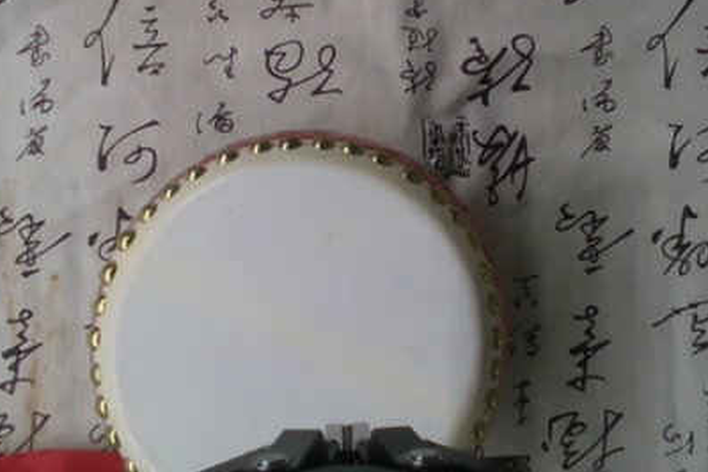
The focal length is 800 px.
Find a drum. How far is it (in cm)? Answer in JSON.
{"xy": [298, 302], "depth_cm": 30.6}
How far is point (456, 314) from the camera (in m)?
0.307
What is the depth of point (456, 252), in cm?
31.0
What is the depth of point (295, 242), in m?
0.308
